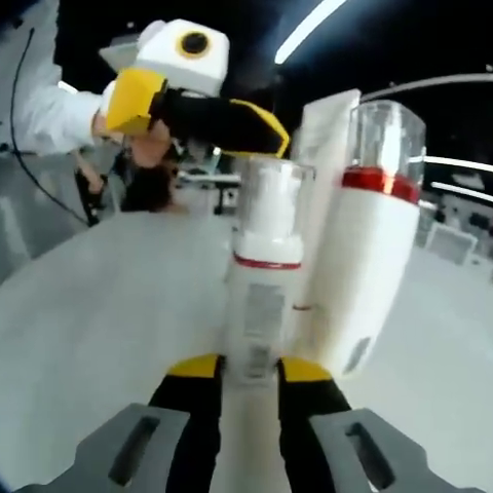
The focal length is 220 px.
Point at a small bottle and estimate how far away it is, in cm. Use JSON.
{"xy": [267, 243], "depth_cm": 7.9}
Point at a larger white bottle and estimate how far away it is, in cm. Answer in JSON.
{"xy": [375, 213], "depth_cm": 8.6}
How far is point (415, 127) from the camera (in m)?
0.07
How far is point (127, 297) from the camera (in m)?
0.18
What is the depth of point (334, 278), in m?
0.11
